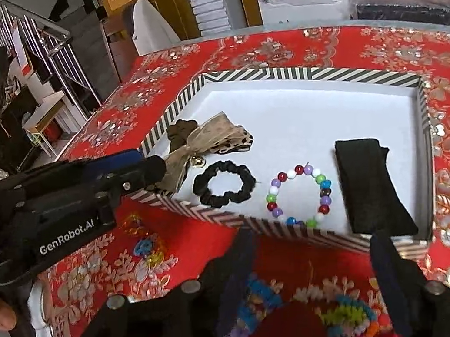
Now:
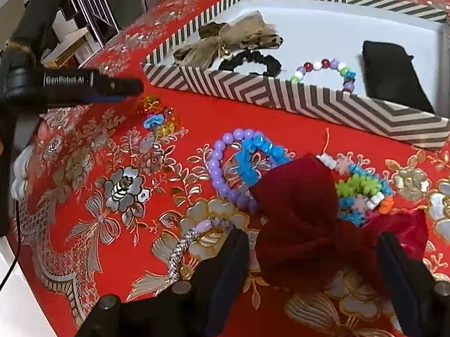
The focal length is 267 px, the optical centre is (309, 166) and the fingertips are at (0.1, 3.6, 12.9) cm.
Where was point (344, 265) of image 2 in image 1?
out of view
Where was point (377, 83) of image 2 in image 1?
[353, 205]
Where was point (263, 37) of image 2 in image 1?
[233, 139]
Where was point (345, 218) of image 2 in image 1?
out of view
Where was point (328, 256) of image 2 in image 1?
out of view
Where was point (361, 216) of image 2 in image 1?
out of view
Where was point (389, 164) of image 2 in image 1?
[372, 283]
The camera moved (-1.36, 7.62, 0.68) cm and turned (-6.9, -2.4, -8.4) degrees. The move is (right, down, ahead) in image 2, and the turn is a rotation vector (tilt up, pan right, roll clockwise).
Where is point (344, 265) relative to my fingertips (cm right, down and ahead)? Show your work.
In image 1: out of view, so can't triangulate
Depth ≈ 14.5 cm
Right of the camera ≈ 2.0 cm
Down from the camera ≈ 5.6 cm
From the fingertips = (right, down, depth) − fingertips = (2.0, 5.6, 14.5) − (0.1, 3.6, 12.9) = (1.9, 2.0, 1.6) cm
Is that point where the fingertips would close? no
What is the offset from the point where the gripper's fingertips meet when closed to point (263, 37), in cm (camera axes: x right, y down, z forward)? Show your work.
In image 1: (233, 139)
Lens distortion: too large to triangulate
Depth ≈ 29.3 cm
Right of the camera ≈ -5.6 cm
Down from the camera ≈ -15.6 cm
From the fingertips = (right, down, depth) − fingertips = (-5.6, -15.6, 29.3) − (0.1, 3.6, 12.9) = (-5.7, -19.2, 16.4) cm
Is that point where the fingertips would close? no
